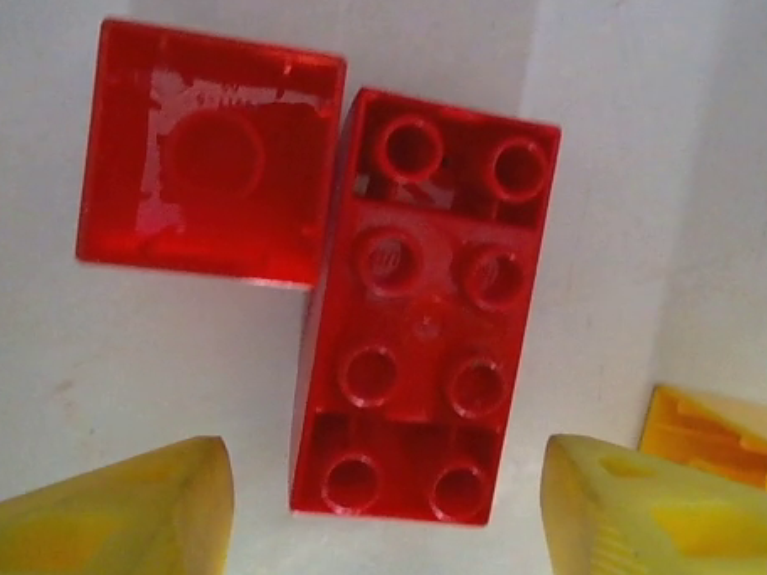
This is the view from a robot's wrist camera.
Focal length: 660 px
Query: How wide is the red eight-stud lego seen at [426, 310], so I know how far to open the claw? Roughly is fine. Answer in a sentence.
Result: I'd put it at 3 cm.
Query: Looking at this picture, how long is the red eight-stud lego seen at [426, 310]? Roughly is fine. Tell me briefly.
Result: Probably 6 cm.
Query: Estimate the camera's range to the yellow brick seen at [752, 454]. Roughly is fine. Tell me briefly.
Result: About 10 cm from the camera.
Query: Looking at this photo, what's the depth of the red eight-stud lego seen at [426, 310]? Roughly is fine. Answer in a sentence.
Result: The red eight-stud lego seen at [426, 310] sits about 10 cm away.
